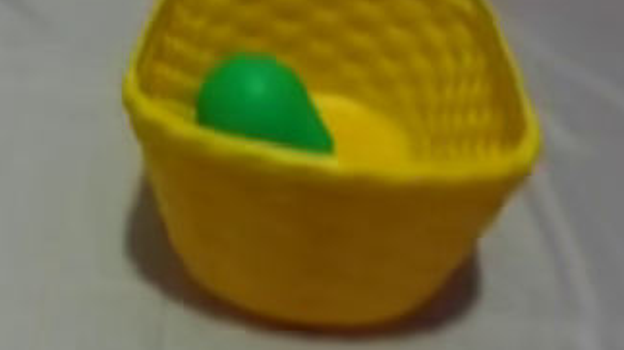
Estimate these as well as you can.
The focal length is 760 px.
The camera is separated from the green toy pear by 38.1cm.
